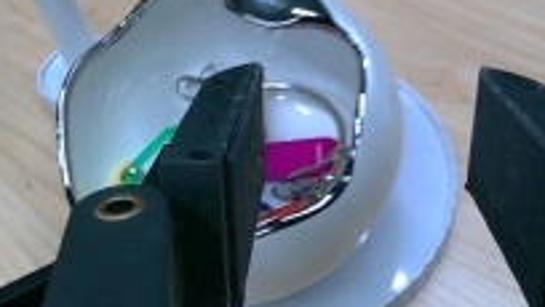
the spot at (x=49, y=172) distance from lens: 0.328 m
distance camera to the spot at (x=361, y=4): 0.380 m
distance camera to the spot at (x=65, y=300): 0.059 m
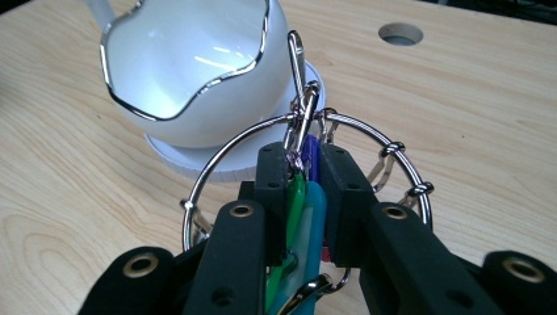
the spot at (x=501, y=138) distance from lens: 0.231 m
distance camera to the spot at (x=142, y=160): 0.244 m
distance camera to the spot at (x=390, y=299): 0.063 m
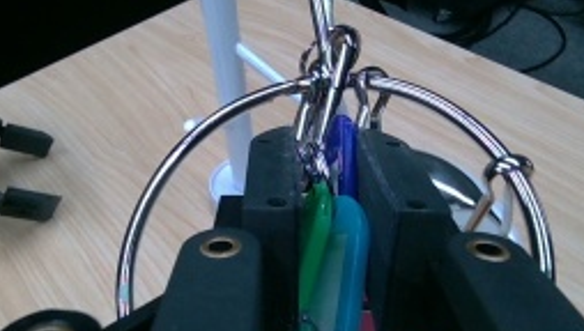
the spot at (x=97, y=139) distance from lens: 0.454 m
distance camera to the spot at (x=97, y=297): 0.341 m
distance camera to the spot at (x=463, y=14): 1.595 m
